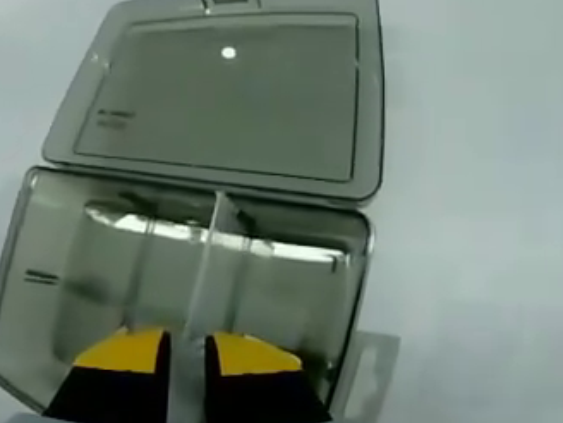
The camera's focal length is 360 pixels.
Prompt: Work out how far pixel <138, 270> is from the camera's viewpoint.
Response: 173 mm

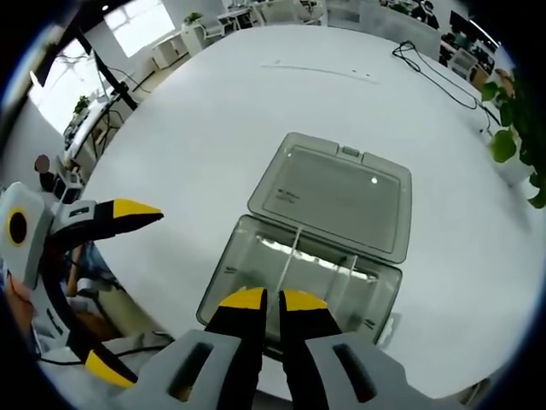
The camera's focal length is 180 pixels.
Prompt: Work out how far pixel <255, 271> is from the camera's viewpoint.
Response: 186 mm

